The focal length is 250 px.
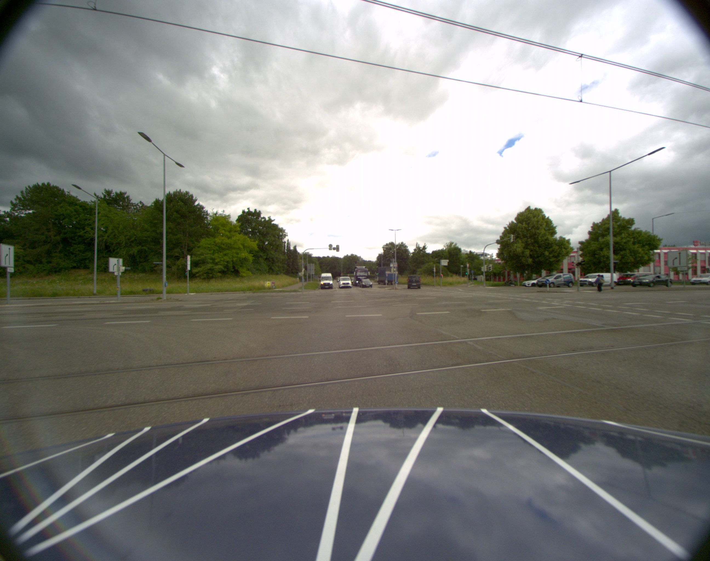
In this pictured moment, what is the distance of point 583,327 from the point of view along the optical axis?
31.8 feet

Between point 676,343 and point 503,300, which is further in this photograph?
point 503,300

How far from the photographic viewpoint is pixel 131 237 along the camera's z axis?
40.4 meters

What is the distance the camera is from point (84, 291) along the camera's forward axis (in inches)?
1119

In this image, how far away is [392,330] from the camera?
10027mm

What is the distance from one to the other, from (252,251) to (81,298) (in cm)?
3121

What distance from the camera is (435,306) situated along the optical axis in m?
18.4

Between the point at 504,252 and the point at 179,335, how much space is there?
4670 centimetres

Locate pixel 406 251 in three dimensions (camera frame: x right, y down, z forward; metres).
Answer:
(14.01, -8.88, 70.40)

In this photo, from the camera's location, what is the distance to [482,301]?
72.8 feet

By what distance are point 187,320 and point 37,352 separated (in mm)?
4511

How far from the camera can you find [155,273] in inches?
1638

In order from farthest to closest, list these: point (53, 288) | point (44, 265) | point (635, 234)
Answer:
point (635, 234)
point (44, 265)
point (53, 288)

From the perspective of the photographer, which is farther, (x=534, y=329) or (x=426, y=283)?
(x=426, y=283)

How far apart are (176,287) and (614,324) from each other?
4279 centimetres

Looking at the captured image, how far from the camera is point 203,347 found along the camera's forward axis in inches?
251

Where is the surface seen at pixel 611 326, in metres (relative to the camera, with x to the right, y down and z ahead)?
(10.12, 1.71, 9.90)

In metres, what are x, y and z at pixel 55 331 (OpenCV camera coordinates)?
(-10.79, 1.74, 8.95)

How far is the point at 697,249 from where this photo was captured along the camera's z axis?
56.1 meters

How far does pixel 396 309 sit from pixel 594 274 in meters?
45.0

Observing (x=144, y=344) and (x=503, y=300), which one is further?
(x=503, y=300)

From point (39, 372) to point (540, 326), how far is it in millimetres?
14644

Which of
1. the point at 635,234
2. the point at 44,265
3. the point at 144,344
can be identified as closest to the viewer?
the point at 144,344
